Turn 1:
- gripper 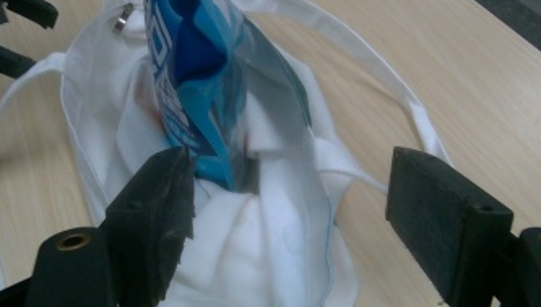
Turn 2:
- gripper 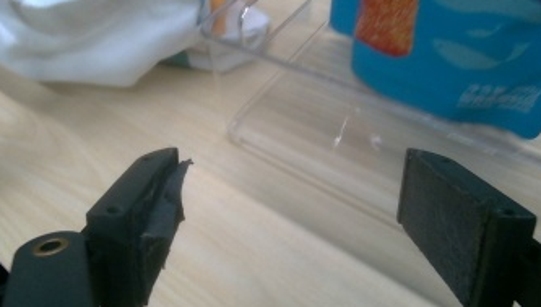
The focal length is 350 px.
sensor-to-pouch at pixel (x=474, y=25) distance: 0.164 m.
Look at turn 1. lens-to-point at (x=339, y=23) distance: 0.354 m.
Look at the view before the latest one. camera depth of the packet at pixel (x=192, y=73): 0.192 m.
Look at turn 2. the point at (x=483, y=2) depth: 0.156 m.
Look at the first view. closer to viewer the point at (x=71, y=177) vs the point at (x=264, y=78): The point at (x=264, y=78).
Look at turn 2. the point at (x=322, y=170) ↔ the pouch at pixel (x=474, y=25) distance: 0.105 m.
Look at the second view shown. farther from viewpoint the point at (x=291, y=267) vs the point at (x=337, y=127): The point at (x=337, y=127).
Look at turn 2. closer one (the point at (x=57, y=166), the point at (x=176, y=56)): The point at (x=57, y=166).
